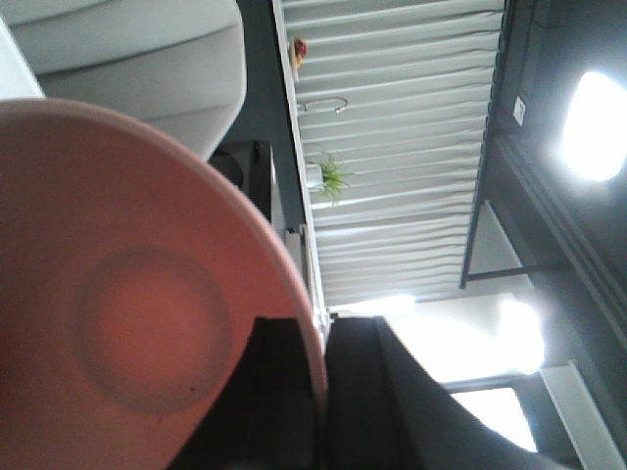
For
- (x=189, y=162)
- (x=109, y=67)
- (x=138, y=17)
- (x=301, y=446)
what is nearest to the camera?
(x=301, y=446)

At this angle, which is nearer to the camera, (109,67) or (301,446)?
(301,446)

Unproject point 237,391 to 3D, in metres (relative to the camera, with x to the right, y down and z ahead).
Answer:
(-0.013, 0.029, 0.085)

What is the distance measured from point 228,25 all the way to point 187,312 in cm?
93.1

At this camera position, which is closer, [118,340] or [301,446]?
[301,446]

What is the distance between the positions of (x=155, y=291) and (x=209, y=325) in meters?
0.021

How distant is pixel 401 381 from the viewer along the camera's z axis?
0.083 meters

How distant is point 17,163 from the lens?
0.125 meters

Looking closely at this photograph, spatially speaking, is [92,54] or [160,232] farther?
[92,54]

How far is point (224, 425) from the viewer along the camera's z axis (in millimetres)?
77

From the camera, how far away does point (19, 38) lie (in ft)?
2.747

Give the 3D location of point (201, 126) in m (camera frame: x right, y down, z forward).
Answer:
(-0.228, -0.202, 1.008)

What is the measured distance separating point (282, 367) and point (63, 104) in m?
0.074

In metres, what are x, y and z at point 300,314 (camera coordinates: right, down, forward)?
(-0.002, 0.018, 0.097)

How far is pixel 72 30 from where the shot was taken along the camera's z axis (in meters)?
0.859

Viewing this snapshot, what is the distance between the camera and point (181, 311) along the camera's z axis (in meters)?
0.156

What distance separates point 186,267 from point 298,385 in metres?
0.078

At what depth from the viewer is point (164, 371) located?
158 mm

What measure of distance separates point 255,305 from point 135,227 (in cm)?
4.4

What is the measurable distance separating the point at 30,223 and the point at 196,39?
0.916m

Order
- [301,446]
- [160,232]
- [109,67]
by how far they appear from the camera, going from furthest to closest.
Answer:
1. [109,67]
2. [160,232]
3. [301,446]

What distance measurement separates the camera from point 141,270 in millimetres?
155

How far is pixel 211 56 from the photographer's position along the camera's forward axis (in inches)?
38.67
